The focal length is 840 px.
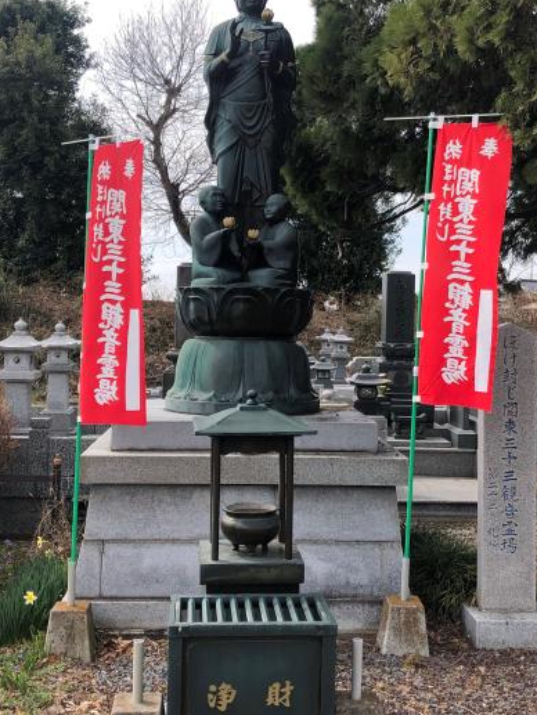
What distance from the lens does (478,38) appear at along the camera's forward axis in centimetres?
522

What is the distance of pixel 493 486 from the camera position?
541cm

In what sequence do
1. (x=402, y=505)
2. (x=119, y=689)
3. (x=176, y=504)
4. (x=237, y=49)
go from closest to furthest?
(x=119, y=689), (x=176, y=504), (x=237, y=49), (x=402, y=505)

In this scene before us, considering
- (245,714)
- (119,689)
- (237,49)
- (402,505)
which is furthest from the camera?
(402,505)

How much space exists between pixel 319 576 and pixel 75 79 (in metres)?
18.5

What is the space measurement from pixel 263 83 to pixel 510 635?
4565 millimetres

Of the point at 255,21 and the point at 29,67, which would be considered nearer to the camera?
the point at 255,21

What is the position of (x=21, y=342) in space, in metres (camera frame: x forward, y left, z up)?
(9.92, 2.89, 0.19)

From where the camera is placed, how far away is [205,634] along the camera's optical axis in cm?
340

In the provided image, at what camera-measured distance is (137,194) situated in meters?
5.79

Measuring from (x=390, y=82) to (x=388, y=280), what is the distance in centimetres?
777

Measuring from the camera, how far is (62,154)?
20.2 meters

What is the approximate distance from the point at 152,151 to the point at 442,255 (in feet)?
52.2

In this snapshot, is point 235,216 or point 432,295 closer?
point 432,295

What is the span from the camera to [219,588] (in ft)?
12.3

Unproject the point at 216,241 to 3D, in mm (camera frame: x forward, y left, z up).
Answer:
(6713, 414, 933)

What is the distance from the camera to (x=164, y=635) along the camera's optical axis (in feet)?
17.7

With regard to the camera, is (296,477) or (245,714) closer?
(245,714)

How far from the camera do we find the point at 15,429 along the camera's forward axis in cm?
898

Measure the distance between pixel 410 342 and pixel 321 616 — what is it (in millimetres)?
9936

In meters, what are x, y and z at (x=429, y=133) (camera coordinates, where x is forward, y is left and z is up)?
(5.57, -1.08, 1.51)

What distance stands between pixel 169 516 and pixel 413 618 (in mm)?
1690

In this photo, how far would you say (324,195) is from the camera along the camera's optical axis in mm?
7292
